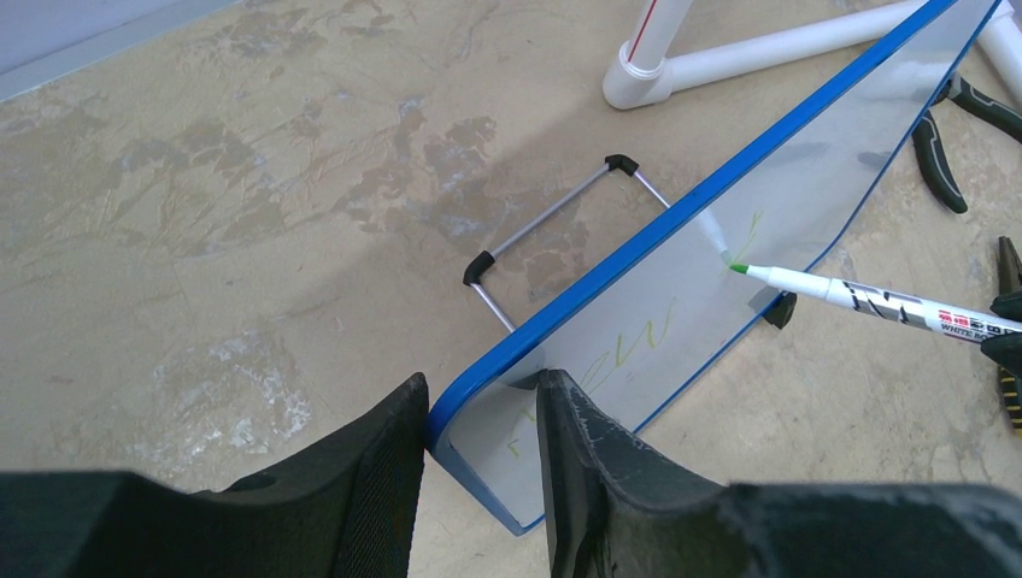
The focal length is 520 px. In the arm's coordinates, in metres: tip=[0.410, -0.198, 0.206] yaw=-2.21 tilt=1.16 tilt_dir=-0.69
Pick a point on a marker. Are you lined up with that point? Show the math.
Marker: at (970, 325)
Going straight down, the gripper lands at: (491, 378)
Offset right in the image ≈ 0.156 m
Offset up in the image ≈ 0.019 m
Image right, in the arm's axes = (cos(yaw), sin(yaw)) = (cos(-2.21), sin(-2.21)) = (-0.597, -0.803)
Image up, in the arm's axes = (-sin(yaw), cos(yaw)) = (0.803, -0.597)
Move = offset right * image right + offset up * image up = 0.156 * (-0.597, -0.803) + 0.019 * (0.803, -0.597) = (-0.078, -0.137) m
Target = tip + move = (0.410, -0.198) + (-0.078, -0.137) = (0.332, -0.335) m
Length of the move = sqrt((-0.078)^2 + (-0.137)^2) = 0.158 m
Lined up (within 0.02 m)? 0.158 >= 0.02, so no
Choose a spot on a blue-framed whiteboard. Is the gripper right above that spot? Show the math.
Blue-framed whiteboard: at (651, 316)
Going straight down, the gripper lands at: (491, 378)
Offset right in the image ≈ 0.055 m
Offset up in the image ≈ 0.025 m
Image right, in the arm's axes = (cos(yaw), sin(yaw)) = (cos(-2.21), sin(-2.21)) = (-0.597, -0.803)
Image up, in the arm's axes = (-sin(yaw), cos(yaw)) = (0.803, -0.597)
Move = offset right * image right + offset up * image up = 0.055 * (-0.597, -0.803) + 0.025 * (0.803, -0.597) = (-0.013, -0.059) m
Target = tip + move = (0.410, -0.198) + (-0.013, -0.059) = (0.397, -0.257) m
Length of the move = sqrt((-0.013)^2 + (-0.059)^2) = 0.060 m
Lined up (within 0.02 m)? 0.060 >= 0.02, so no
